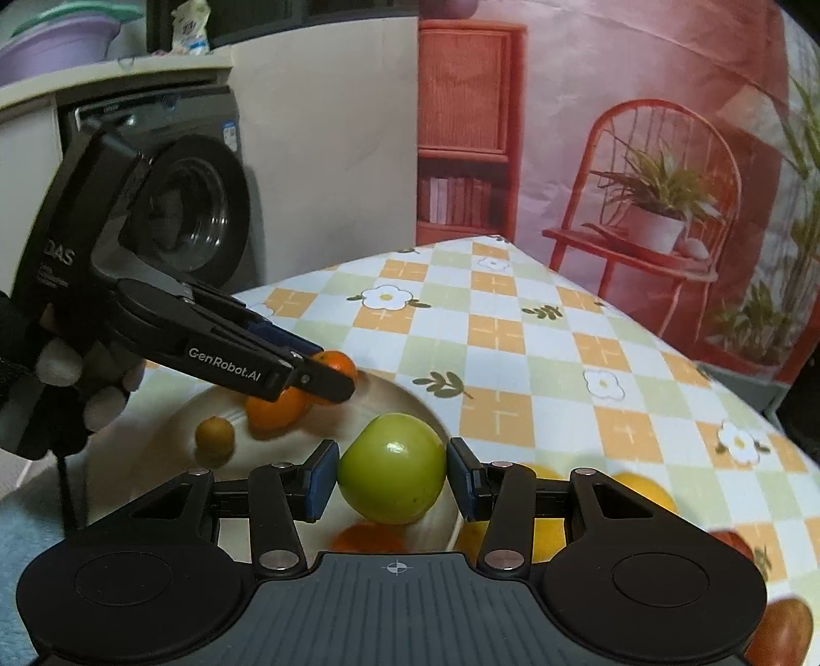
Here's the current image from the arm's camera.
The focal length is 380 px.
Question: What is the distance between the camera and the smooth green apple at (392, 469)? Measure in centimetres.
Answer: Its depth is about 12.3 cm.

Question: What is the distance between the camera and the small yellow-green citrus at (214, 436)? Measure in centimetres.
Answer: Its depth is about 22.3 cm.

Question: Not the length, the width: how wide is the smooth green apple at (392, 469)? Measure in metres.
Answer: Something like 0.037 m.

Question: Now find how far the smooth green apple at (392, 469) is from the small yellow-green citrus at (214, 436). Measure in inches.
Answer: Approximately 6.0 in.

